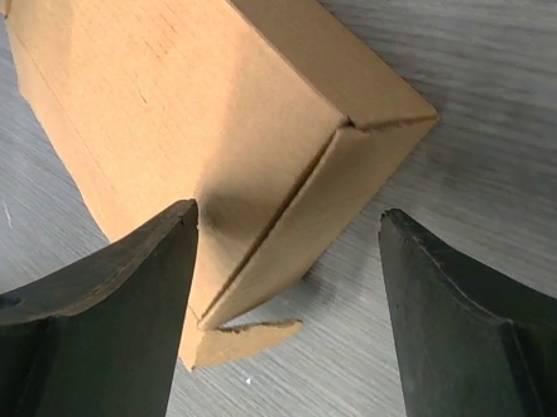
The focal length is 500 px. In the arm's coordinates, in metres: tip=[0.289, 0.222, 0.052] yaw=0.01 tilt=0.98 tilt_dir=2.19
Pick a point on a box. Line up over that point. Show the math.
Box: at (183, 72)
Spot straight below the gripper: (286, 214)
Gap right in the image ≈ -0.027 m
Gap up in the image ≈ 0.042 m
Image right, in the arm's axes = (cos(yaw), sin(yaw)) = (cos(0.01), sin(0.01)) = (1.000, 0.010)
Image up, in the arm's axes = (-sin(yaw), cos(yaw)) = (-0.010, 1.000)
Move = gap right × image right + gap up × image up = -0.027 × (1.000, 0.010) + 0.042 × (-0.010, 1.000) = (-0.027, 0.042) m
Goal = tip + move = (0.289, 0.222) + (-0.027, 0.042) = (0.262, 0.264) m
Distance to move = √((-0.027)² + 0.042²) = 0.050 m
Already lined up (within 0.02 m)? 0.050 ≥ 0.02, so no
